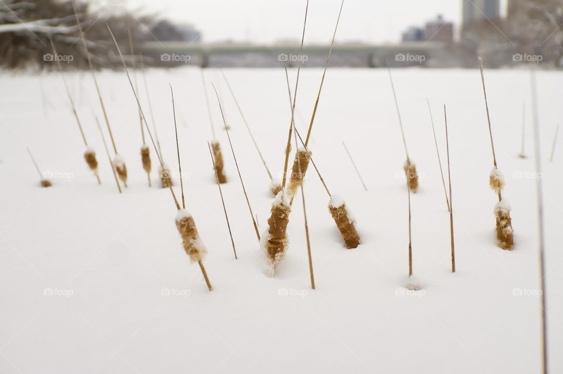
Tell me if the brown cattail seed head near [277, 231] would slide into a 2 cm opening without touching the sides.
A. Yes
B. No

B

